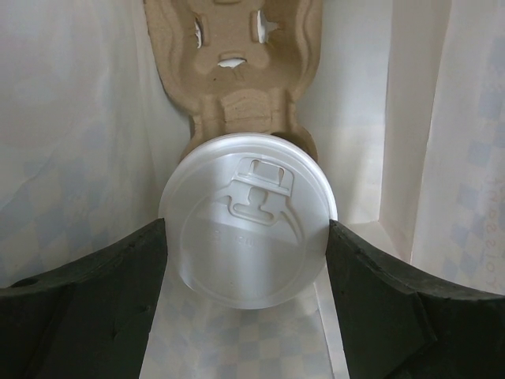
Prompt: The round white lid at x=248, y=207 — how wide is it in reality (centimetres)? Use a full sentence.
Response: To grasp the round white lid at x=248, y=207, the gripper must open about 8 centimeters.

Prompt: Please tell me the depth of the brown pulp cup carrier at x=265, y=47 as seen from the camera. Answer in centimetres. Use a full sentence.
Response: Along the camera's viewing axis, the brown pulp cup carrier at x=265, y=47 is 22 centimeters out.

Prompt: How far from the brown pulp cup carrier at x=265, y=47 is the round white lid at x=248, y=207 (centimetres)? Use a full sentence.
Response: The Euclidean distance from the round white lid at x=248, y=207 to the brown pulp cup carrier at x=265, y=47 measures 13 centimeters.

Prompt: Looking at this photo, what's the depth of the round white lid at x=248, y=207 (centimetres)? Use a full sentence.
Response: In camera coordinates, the round white lid at x=248, y=207 has a depth of 14 centimeters.

